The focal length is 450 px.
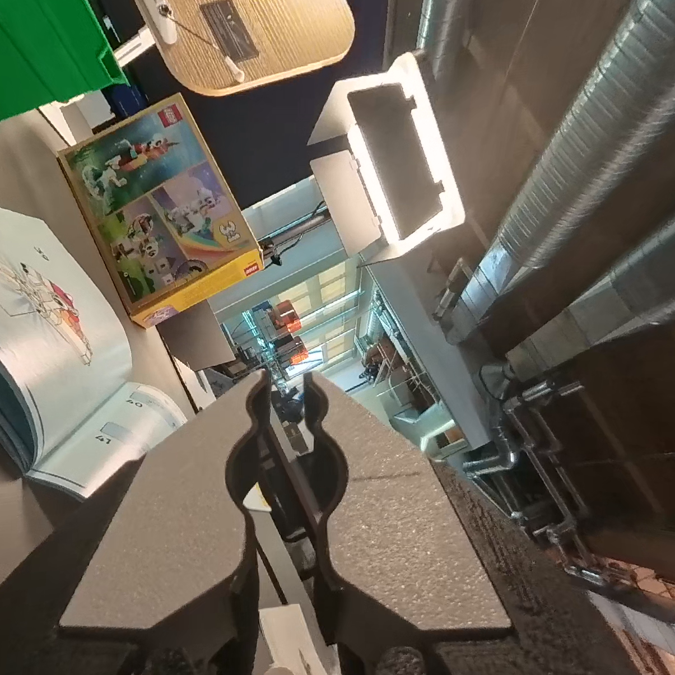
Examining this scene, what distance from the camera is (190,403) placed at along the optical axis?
491 millimetres

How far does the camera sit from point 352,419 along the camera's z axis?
10.8 centimetres

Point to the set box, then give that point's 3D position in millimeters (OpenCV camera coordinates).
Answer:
[158, 209], at (-180, -116, 455)

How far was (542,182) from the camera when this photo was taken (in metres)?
2.997

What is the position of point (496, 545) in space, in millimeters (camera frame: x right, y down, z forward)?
(26, 37, 74)

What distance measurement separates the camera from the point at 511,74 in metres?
3.627

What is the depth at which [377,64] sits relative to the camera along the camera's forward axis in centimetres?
217.3

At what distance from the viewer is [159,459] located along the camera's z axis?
89mm

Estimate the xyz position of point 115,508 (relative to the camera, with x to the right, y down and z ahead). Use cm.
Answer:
(-4.2, 3.3, 7.5)

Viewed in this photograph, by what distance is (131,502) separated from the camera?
0.077m

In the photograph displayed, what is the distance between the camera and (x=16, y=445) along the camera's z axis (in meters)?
0.155
